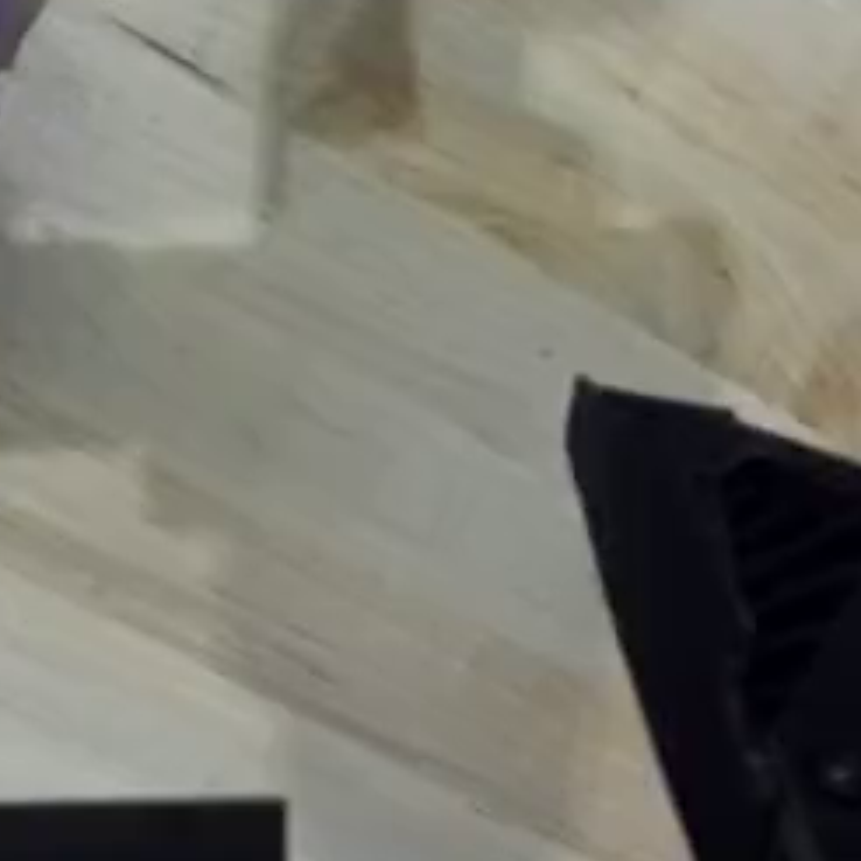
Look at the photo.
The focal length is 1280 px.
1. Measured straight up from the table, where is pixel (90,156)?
0.0 centimetres.
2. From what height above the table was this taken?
30.8 centimetres.
